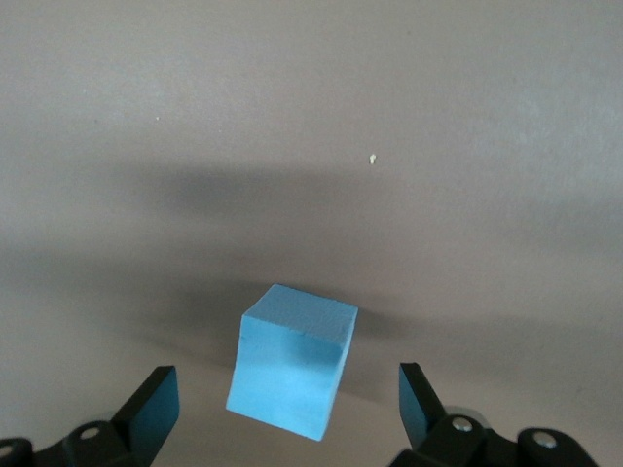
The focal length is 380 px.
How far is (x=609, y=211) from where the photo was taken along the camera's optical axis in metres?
0.204

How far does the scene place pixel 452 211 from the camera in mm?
223

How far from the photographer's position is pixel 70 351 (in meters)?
0.309

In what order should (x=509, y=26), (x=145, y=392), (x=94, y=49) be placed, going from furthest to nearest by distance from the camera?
(x=94, y=49)
(x=509, y=26)
(x=145, y=392)

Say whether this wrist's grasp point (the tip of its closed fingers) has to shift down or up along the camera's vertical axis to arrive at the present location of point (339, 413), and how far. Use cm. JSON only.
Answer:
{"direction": "down", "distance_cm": 6.6}

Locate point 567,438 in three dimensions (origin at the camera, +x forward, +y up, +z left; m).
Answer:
(0.095, -0.052, -0.065)

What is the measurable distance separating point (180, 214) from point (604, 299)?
269 millimetres

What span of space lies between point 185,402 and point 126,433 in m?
0.200

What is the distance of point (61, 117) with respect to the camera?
0.884ft

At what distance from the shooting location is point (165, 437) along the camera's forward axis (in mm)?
137

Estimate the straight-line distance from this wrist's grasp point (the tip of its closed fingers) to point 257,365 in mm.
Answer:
46

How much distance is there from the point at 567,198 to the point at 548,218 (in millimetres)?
14

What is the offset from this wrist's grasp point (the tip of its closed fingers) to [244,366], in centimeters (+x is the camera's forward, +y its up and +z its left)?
(4.2, -1.2, 2.7)

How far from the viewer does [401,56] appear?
0.214m

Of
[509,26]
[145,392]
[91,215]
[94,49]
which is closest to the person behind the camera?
[145,392]

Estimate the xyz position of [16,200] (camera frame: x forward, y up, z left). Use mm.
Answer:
(292, 27, 233)

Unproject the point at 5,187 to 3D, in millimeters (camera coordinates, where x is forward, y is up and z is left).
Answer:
(291, 37, 241)

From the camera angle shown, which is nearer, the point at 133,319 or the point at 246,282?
the point at 246,282

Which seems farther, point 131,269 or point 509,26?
point 131,269

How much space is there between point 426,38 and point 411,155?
0.065 meters

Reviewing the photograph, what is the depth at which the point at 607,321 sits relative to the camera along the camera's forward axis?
214 millimetres

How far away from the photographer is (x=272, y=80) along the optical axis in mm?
232

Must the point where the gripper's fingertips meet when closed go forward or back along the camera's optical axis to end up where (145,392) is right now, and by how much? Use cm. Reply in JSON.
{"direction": "back", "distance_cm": 3.7}

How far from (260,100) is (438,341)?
0.190 m

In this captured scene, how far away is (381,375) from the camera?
0.830 ft

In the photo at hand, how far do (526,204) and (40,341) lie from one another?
1.252 ft
